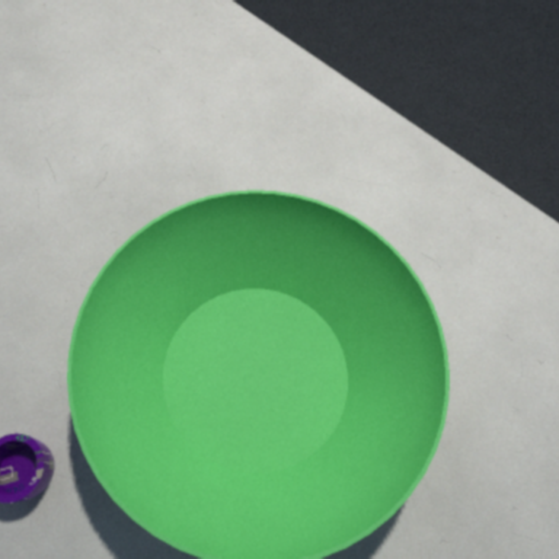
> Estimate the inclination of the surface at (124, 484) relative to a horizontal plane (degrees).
63 degrees.
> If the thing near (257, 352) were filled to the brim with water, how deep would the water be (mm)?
48 millimeters.
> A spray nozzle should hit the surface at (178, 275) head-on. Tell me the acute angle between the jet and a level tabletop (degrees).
40 degrees.
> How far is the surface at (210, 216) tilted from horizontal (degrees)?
62 degrees.
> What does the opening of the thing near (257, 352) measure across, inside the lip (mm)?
171 millimeters.
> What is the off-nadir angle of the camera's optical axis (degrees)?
23 degrees.
